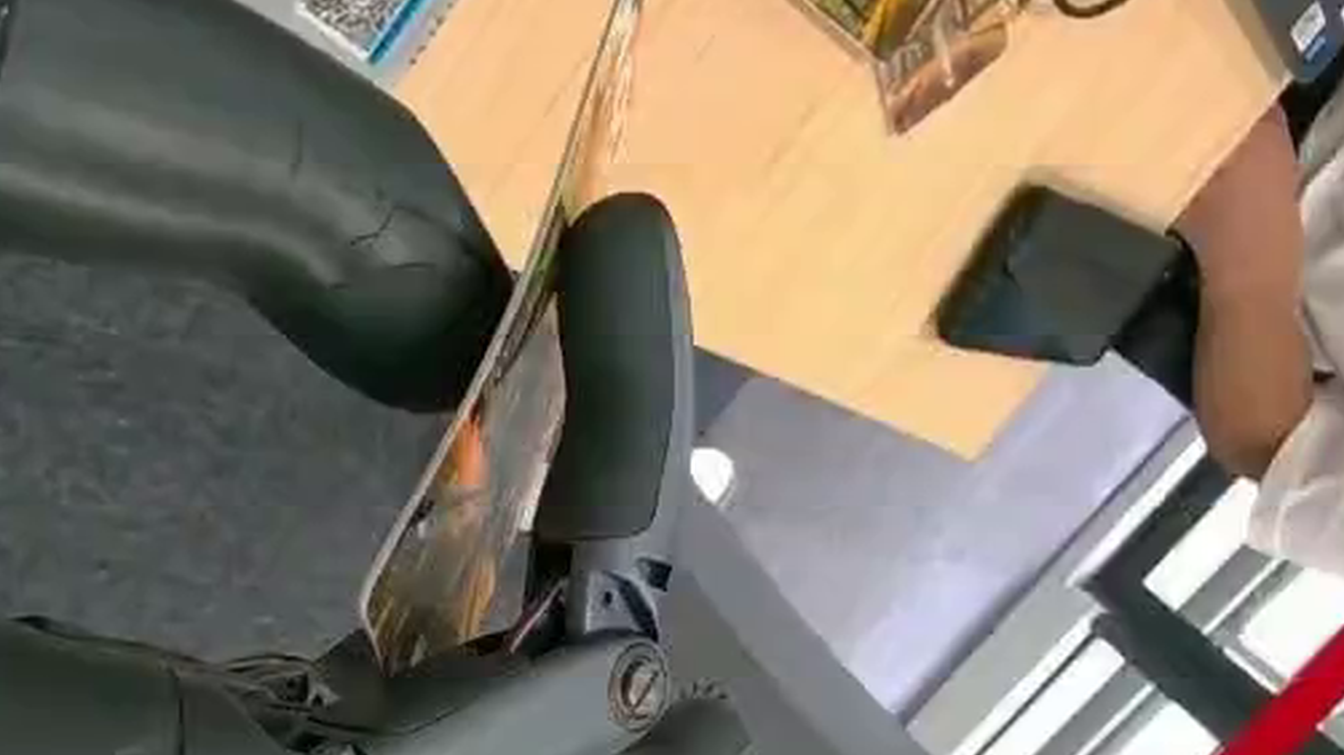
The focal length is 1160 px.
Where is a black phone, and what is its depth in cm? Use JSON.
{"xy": [1066, 271], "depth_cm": 52.8}
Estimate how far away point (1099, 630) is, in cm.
353.2
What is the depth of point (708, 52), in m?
0.343
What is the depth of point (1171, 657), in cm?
340.7
